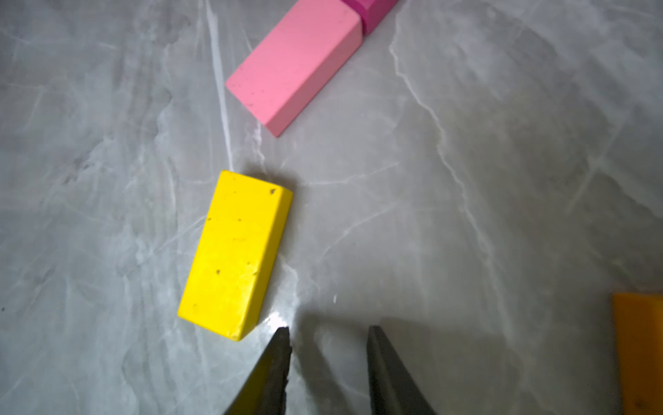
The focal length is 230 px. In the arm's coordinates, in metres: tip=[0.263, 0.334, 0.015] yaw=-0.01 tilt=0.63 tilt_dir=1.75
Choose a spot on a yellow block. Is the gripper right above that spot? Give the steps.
Yellow block: at (234, 251)
Where the gripper would land: (332, 334)
Gap right in the picture ≈ -0.038 m
Gap up in the picture ≈ 0.033 m
Picture right, in the arm's axes = (cos(yaw), sin(yaw)) = (cos(-0.01), sin(-0.01)) = (1.000, -0.010)
Picture up, in the arm's axes = (-sin(yaw), cos(yaw)) = (0.010, 1.000)
Move = gap right * picture right + gap up * picture up = -0.038 * (1.000, -0.010) + 0.033 * (0.010, 1.000) = (-0.038, 0.033) m
Target = tip + move = (0.263, 0.334) + (-0.038, 0.033) = (0.225, 0.367) m
Length of the move = sqrt((-0.038)^2 + 0.033^2) = 0.050 m
Lined up (within 0.02 m)? 0.050 >= 0.02, so no
